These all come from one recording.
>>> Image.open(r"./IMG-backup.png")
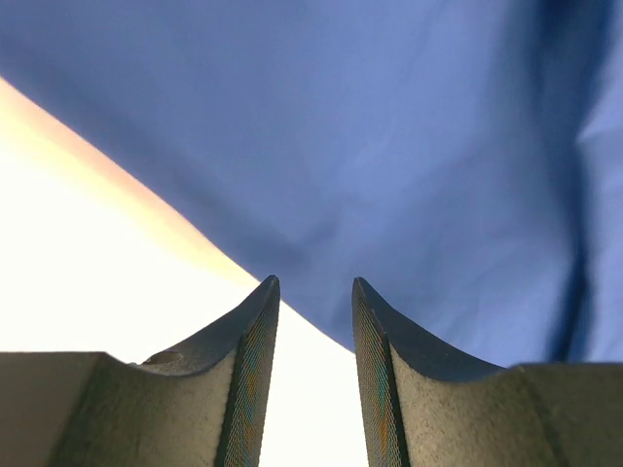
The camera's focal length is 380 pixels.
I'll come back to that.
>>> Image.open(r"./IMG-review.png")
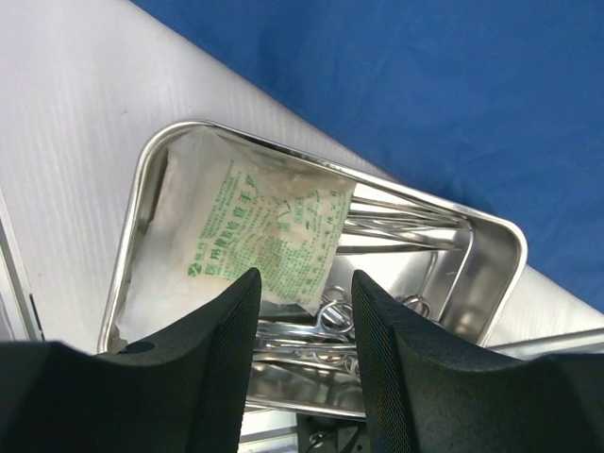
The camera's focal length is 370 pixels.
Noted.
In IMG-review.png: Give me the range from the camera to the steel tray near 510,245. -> 24.1 centimeters.
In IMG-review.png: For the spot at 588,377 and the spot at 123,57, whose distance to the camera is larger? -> The spot at 123,57.
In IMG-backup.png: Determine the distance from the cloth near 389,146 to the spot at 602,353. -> 13.9 centimeters.
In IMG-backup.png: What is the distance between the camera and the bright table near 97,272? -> 17.7 centimeters.
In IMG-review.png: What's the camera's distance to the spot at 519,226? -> 27.4 centimeters.
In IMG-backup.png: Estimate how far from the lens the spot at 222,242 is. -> 18.3 centimeters.
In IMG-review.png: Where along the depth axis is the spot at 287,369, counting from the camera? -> 27.1 centimeters.
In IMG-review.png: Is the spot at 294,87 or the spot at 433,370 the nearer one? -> The spot at 433,370.
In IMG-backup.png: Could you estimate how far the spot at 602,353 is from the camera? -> 17.6 centimeters.
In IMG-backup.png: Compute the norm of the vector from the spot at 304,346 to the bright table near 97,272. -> 11.8 centimeters.
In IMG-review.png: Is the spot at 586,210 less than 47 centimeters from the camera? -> Yes.
